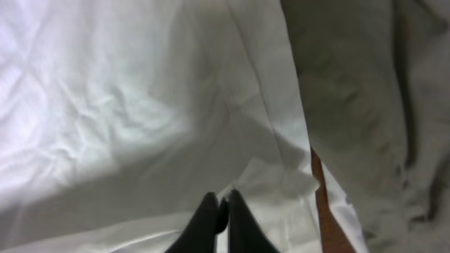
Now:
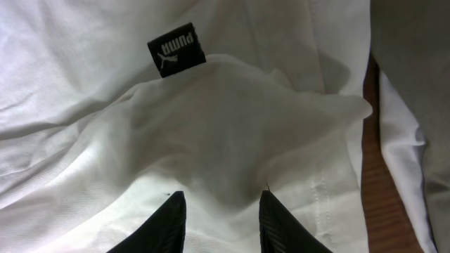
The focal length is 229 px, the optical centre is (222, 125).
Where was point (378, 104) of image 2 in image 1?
[323, 178]
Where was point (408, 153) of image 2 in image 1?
[347, 211]
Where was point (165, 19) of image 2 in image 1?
[182, 134]
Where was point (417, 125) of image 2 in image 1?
[345, 194]
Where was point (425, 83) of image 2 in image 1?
[344, 169]
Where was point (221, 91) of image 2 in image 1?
[218, 176]
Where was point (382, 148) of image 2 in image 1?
[329, 207]
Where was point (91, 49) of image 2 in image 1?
[136, 153]
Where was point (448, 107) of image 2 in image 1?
[360, 183]
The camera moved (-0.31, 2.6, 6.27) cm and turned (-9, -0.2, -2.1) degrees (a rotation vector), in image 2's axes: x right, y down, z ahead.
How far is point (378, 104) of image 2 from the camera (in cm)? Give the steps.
Same point in image 1: (323, 178)
Lens distortion: small
With the camera's turn undone = (323, 178) rotated by (9, 0.2, 2.1) degrees = (320, 145)
Disparity in x = 320 - 378 = -58 px
Pixels from centre = 320 - 222 = 98 px
Depth = (focal length * move right - pixels from centre * move ahead) / disparity = (229 * (-0.31) - 98 * 6.27) / (-58) = (-70.99 - 614.46) / (-58) = -685.45 / (-58) = 11.8 cm
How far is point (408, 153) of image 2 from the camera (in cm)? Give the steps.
Same point in image 1: (347, 211)
Lens distortion: small
With the camera's turn undone = (347, 211) rotated by (9, 0.2, 2.1) degrees = (340, 176)
Disparity in x = 340 - 408 = -68 px
Pixels from centre = 340 - 222 = 118 px
Depth = (focal length * move right - pixels from centre * move ahead) / disparity = (229 * (-0.31) - 118 * 6.27) / (-68) = (-70.99 - 739.86) / (-68) = -810.85 / (-68) = 11.9 cm
